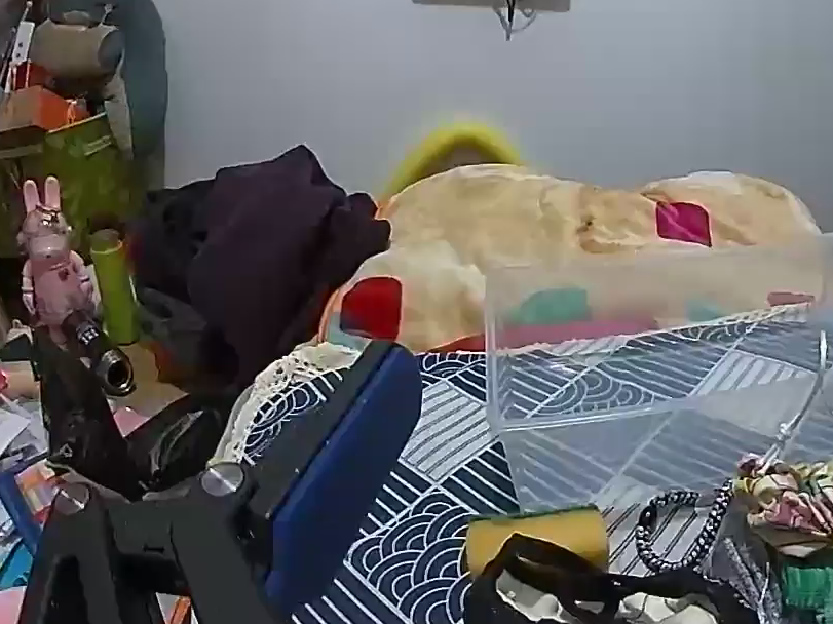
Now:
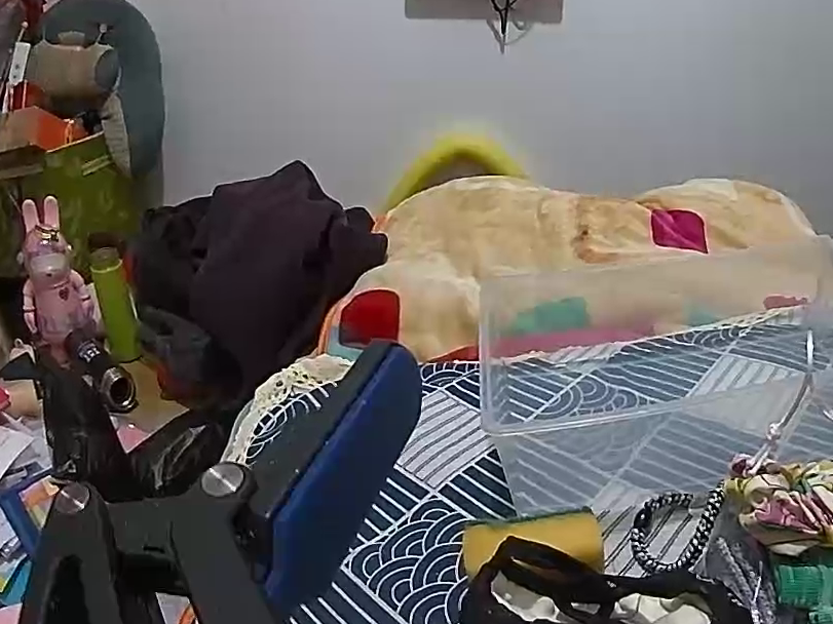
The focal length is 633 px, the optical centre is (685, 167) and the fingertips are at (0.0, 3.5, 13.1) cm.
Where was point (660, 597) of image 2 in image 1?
[666, 597]
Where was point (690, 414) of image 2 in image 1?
[696, 411]
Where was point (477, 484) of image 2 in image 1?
[480, 478]
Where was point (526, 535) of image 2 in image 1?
[530, 532]
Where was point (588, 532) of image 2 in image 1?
[592, 528]
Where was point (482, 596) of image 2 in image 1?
[486, 595]
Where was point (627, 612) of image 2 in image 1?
[632, 611]
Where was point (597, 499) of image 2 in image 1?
[601, 495]
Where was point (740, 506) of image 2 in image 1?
[748, 506]
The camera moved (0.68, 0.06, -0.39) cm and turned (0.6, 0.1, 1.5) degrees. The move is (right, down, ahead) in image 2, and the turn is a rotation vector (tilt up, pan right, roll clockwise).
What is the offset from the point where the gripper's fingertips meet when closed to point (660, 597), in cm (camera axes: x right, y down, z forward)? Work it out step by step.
Match in image 1: (666, 597)
Lens distortion: too large to triangulate
Estimated depth: about 20.9 cm
Right of the camera: about -1.0 cm
Down from the camera: about 17.2 cm
Offset = (right, down, depth) - fingertips = (-1.0, 17.2, 20.9) - (0.0, 3.5, 13.1) = (-1.0, 13.7, 7.8) cm
Between the fingers? no
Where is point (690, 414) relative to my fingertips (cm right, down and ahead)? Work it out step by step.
Match in image 1: (696, 411)
Lens distortion: too large to triangulate
Estimated depth: about 28.7 cm
Right of the camera: about 0.2 cm
Down from the camera: about 11.8 cm
Offset = (right, down, depth) - fingertips = (0.2, 11.8, 28.7) - (0.0, 3.5, 13.1) = (0.2, 8.3, 15.6) cm
Between the fingers? no
